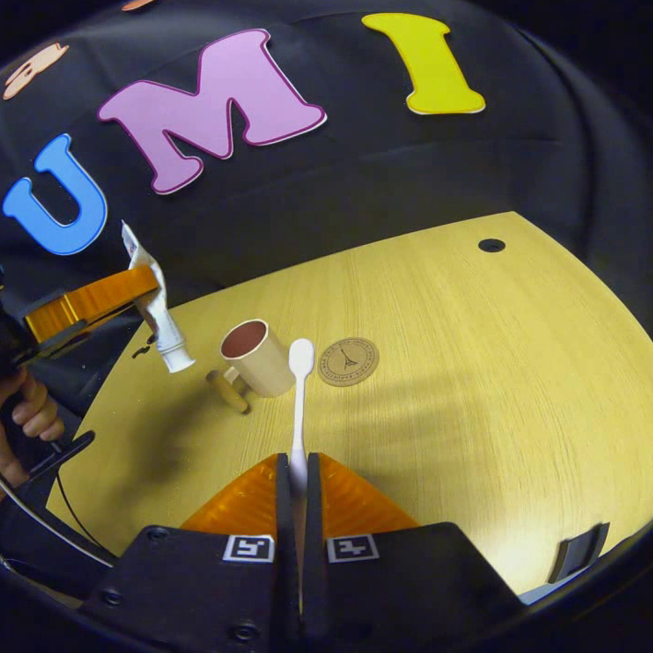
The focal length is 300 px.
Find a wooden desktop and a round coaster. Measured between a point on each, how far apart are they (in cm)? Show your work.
Wooden desktop: at (479, 377), depth ≈ 28.8 cm
Round coaster: at (347, 360), depth ≈ 40.3 cm
Difference across the image ≈ 14.1 cm
Depth difference = 40.3 − 28.8 = 11.5 cm
Straight-line distance = √(difference across the image² + depth difference²) = √(14.1² + 11.5²) = 18.2 cm
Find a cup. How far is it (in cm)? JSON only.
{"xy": [256, 356], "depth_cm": 35.8}
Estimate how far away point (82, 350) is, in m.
0.923
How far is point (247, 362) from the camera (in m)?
0.359
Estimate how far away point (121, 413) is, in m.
0.558
